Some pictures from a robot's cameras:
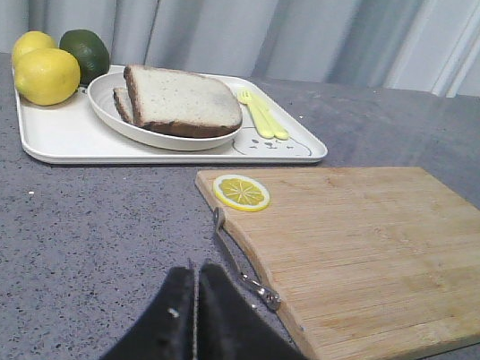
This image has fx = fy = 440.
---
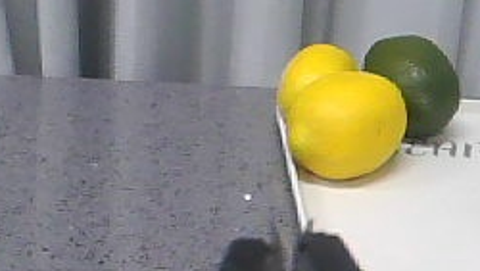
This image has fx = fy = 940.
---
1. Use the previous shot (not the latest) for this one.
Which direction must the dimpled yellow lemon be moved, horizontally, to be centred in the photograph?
right
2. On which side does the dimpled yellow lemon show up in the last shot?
right
